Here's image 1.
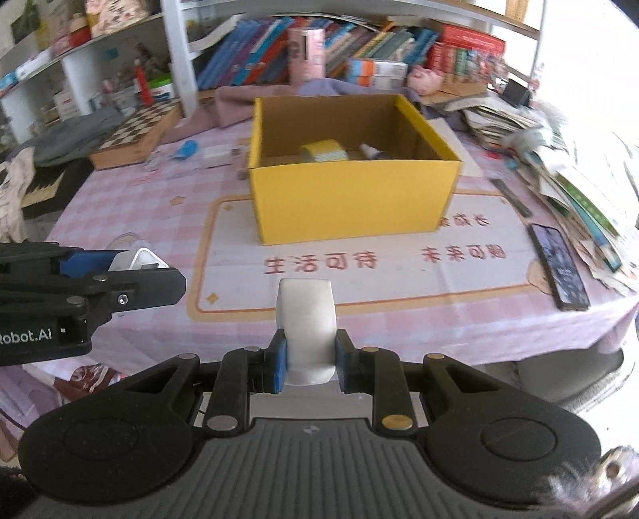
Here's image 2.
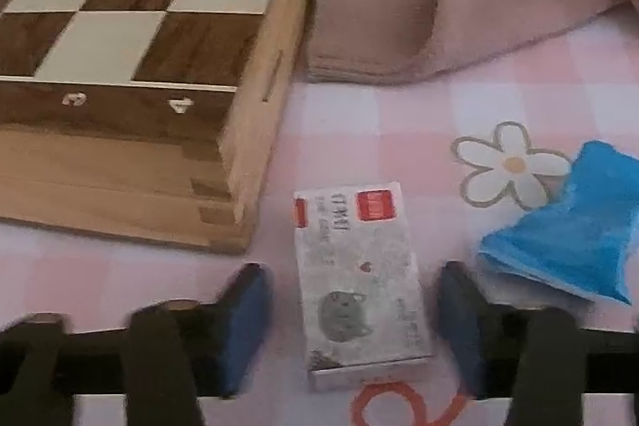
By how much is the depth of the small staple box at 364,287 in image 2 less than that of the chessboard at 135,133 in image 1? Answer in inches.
15.0 inches

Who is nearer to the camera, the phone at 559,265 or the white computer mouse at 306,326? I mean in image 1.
The white computer mouse

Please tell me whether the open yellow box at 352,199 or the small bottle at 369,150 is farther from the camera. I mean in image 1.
The small bottle

